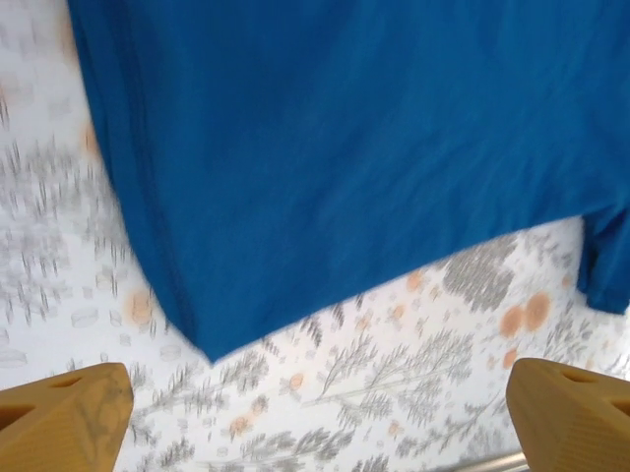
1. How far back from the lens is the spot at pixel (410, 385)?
30.1 cm
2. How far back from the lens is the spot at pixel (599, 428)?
6.5 cm
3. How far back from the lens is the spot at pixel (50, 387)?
7.8 cm
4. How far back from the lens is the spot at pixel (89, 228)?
17.3 cm
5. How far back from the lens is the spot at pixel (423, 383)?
30.8 cm
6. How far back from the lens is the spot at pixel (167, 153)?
18.2 cm
